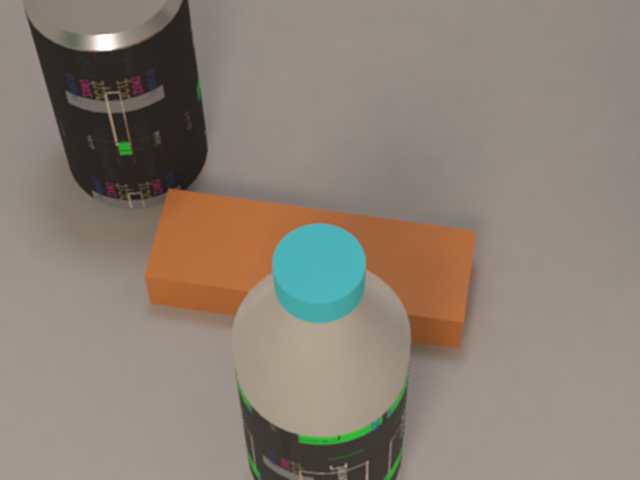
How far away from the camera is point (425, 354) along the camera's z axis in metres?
0.628

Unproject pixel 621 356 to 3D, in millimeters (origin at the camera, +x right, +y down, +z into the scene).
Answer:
(131, 50, 626)

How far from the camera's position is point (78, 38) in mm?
569

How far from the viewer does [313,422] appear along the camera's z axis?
1.618 ft

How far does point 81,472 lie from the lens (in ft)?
1.973

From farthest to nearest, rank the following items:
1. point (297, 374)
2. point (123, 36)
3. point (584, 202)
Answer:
1. point (584, 202)
2. point (123, 36)
3. point (297, 374)

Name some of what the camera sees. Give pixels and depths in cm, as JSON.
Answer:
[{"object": "bottle", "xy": [322, 364], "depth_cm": 47.9}]

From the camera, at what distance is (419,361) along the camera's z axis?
0.626 m

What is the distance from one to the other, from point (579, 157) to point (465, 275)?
10.1cm

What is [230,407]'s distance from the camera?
61.6 cm

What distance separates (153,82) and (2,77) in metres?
0.148

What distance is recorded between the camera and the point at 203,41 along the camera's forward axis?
724mm

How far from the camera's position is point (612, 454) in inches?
23.69

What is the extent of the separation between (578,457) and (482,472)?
0.134 feet

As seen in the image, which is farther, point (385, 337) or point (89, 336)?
point (89, 336)

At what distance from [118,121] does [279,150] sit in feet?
0.336

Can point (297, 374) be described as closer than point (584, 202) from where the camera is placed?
Yes

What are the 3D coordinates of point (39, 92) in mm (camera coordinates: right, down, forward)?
(-137, -72, 708)
